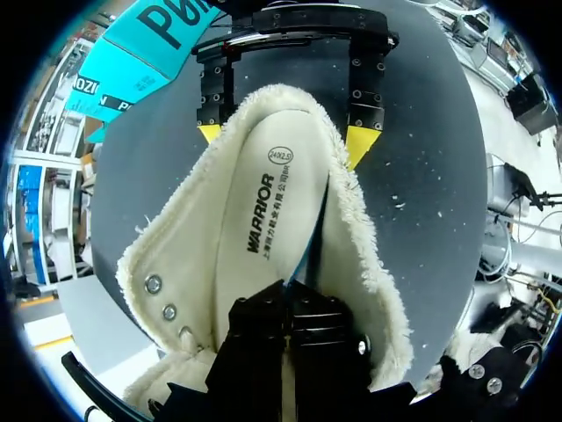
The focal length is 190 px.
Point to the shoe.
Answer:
(373, 265)

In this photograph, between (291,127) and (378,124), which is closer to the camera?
(378,124)

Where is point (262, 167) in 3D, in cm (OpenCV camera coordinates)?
(-1.4, -2.9, 10.7)

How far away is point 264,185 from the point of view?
107 millimetres

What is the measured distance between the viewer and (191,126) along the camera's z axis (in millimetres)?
165

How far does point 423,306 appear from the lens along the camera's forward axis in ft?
0.362

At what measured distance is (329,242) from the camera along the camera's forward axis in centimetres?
9.5

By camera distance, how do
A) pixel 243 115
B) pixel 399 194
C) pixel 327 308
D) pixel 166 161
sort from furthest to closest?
pixel 166 161
pixel 399 194
pixel 243 115
pixel 327 308

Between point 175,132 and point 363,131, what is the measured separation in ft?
0.647

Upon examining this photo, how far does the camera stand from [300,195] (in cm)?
10.3

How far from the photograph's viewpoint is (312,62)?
131mm

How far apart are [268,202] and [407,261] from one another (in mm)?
110

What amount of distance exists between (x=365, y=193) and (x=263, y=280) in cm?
9.0

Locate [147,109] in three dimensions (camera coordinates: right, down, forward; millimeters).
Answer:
(-222, -169, 195)

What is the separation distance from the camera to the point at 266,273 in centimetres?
10.4

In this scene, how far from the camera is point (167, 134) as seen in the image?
17.6 cm

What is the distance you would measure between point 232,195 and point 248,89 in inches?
4.65

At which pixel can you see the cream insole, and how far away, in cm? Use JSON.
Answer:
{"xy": [255, 229], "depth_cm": 10.6}

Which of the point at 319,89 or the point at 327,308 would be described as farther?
the point at 319,89
